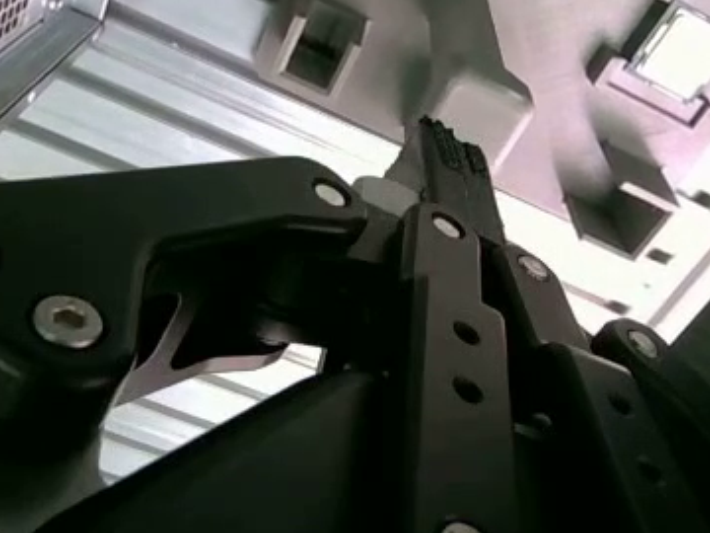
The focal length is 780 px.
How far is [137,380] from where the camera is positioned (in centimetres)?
9.9

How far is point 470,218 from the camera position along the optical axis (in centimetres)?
14.1

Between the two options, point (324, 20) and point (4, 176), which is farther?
point (4, 176)

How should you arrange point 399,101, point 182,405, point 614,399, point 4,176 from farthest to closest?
point 182,405 → point 4,176 → point 399,101 → point 614,399

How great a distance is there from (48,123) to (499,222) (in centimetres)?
32.0

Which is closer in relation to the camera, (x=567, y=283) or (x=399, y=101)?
(x=399, y=101)

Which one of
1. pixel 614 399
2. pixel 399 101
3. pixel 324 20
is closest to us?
pixel 614 399

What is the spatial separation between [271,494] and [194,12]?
32.8 cm

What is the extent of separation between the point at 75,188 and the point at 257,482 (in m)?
0.043

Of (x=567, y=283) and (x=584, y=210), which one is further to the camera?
(x=567, y=283)

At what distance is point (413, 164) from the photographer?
15.7 cm

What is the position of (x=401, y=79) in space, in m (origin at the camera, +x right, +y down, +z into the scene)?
(0.022, -0.089, 0.368)

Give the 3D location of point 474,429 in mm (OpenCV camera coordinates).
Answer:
(12, 17, 81)

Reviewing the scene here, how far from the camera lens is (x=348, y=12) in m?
0.346

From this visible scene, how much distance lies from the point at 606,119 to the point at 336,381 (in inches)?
12.61

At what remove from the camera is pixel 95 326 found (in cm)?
7.7

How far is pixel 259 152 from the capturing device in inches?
15.82

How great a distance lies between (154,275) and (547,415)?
0.170 feet

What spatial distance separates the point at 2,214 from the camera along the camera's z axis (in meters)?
0.084

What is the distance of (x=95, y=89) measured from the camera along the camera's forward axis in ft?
1.268

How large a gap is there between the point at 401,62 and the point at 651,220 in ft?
0.462

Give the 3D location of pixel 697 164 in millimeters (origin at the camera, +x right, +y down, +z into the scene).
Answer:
(175, -52, 390)

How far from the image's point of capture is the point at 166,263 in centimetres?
9.4
